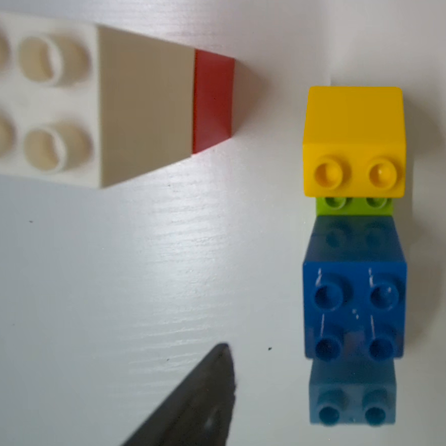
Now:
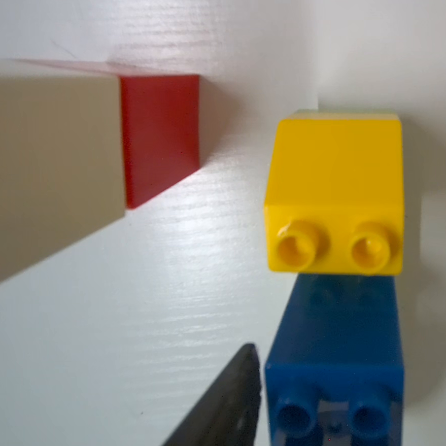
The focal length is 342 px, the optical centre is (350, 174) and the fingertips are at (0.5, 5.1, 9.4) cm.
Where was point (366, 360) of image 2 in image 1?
[378, 259]
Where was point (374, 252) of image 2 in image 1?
[384, 178]
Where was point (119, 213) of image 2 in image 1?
[187, 154]
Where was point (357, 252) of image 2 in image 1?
[372, 177]
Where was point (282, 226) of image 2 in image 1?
[315, 159]
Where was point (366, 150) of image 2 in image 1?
[374, 109]
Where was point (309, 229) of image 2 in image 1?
[336, 160]
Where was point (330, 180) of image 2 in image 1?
[348, 129]
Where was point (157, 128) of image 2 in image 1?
[209, 95]
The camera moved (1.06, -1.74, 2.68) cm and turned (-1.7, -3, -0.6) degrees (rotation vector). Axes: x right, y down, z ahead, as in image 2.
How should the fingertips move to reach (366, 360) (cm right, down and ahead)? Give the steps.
Match in image 1: (378, 259)
Lens distortion: small
With the camera's turn undone = (378, 259) rotated by (1.7, 3, 0.6) degrees = (395, 249)
Shift in y = 249 - 360 = -111 px
Pixels from centre = 249 - 174 = 75 px
Depth = (focal length * move down - pixels from centre * move ahead) / shift = (342 * (-1.74) - 75 * 2.68) / (-111) = (-595.08 - 201) / (-111) = -796.08 / (-111) = 7.2 cm
Right of the camera ≈ 0.3 cm
Down from the camera ≈ 3.6 cm
Offset = (right, down, depth) - fingertips = (0.3, 3.6, 7.2) - (0.5, 5.1, 9.4) = (-0.2, -1.5, -2.2) cm
If I closed now, would that point be between the fingertips? no
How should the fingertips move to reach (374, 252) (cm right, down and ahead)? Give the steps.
Match in image 1: (384, 178)
Lens distortion: small
With the camera's turn undone = (384, 178) rotated by (1.7, 3, 0.6) degrees = (402, 168)
Shift in y = 168 - 252 = -84 px
Pixels from centre = 168 - 174 = -6 px
Depth = (focal length * move down - pixels from centre * move ahead) / shift = (342 * (-1.74) - (-6) * 2.68) / (-84) = (-595.08 - (-16.08)) / (-84) = -579 / (-84) = 6.9 cm
Right of the camera = (x - centre x) * depth / focal length = (374 - 350) * 6.9 / 342 = 0.5 cm
Down from the camera = (y - centre y) * depth / focal length = (252 - 174) * 6.9 / 342 = 1.6 cm
Offset = (right, down, depth) - fingertips = (0.5, 1.6, 6.9) - (0.5, 5.1, 9.4) = (0.0, -3.5, -2.5) cm
If I closed now, would that point be between the fingertips? no
